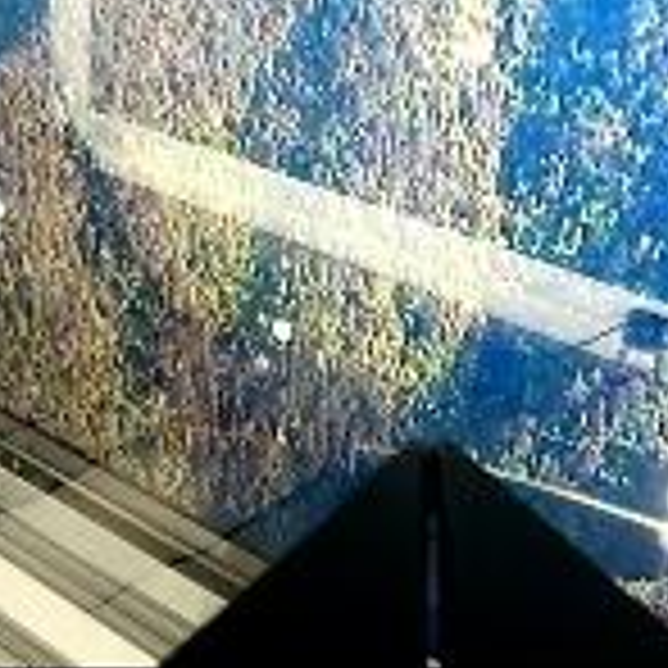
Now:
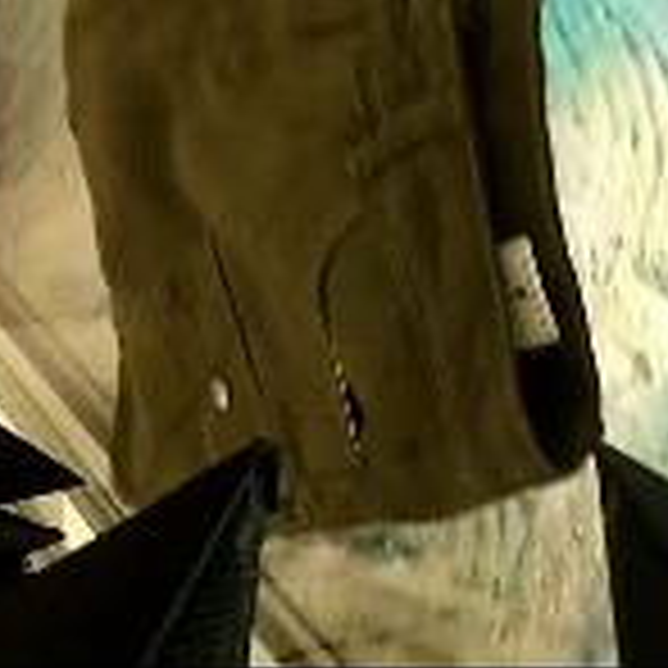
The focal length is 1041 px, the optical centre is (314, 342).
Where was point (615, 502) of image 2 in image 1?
on the gripper
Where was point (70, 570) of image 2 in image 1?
on the gripper
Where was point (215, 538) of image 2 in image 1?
on the gripper
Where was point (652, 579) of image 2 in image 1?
on the gripper
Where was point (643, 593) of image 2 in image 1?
on the gripper
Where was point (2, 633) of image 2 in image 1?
on the gripper
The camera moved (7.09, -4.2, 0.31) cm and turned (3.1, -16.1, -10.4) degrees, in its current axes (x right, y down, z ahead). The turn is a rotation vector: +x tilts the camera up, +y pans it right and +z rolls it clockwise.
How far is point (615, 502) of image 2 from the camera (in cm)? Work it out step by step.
In image 1: it moves with the camera, so can't triangulate
Estimated depth: about 15.0 cm
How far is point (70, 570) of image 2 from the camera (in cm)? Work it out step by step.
In image 1: it moves with the camera, so can't triangulate
Estimated depth: about 12.0 cm
